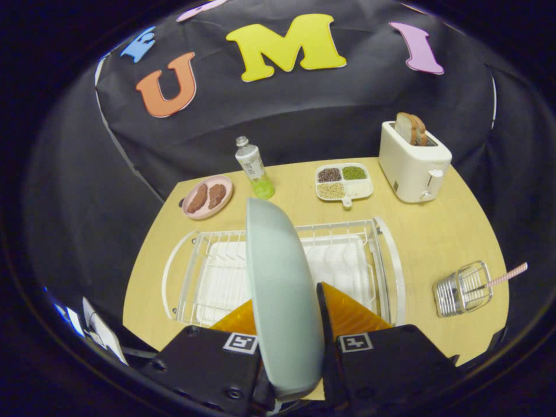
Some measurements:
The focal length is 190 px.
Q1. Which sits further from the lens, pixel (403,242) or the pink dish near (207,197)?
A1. pink dish near (207,197)

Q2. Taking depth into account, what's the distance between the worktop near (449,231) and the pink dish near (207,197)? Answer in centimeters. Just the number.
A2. 78.6

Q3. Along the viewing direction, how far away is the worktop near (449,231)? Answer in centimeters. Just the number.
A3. 32.3

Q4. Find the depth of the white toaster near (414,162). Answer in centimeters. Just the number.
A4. 32.5

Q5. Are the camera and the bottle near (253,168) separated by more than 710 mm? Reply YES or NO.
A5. NO.

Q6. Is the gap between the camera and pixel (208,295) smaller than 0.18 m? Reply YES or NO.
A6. NO.

